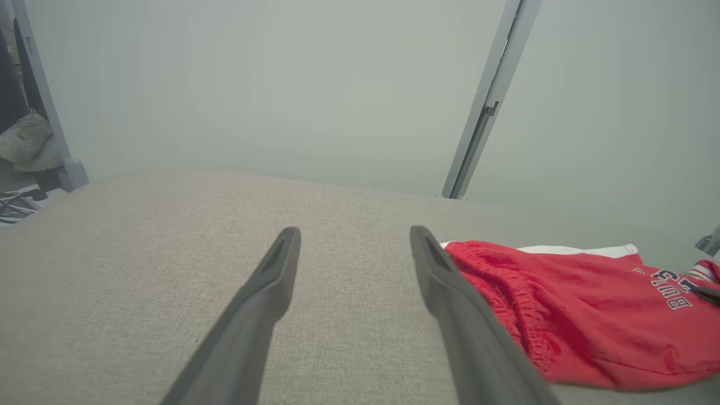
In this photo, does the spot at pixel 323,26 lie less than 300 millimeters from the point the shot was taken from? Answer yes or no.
no
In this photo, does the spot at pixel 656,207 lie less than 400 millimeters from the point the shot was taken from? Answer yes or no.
no
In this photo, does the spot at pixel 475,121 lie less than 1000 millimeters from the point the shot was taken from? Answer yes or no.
yes
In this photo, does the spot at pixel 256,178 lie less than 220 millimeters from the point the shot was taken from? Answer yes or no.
no
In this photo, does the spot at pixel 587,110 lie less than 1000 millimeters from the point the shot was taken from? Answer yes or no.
yes
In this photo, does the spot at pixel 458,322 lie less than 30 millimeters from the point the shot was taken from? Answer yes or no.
no
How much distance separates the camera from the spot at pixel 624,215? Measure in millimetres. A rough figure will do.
Looks like 856 millimeters.
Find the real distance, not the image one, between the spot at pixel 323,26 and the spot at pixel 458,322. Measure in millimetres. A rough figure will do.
It comes to 662 millimeters.
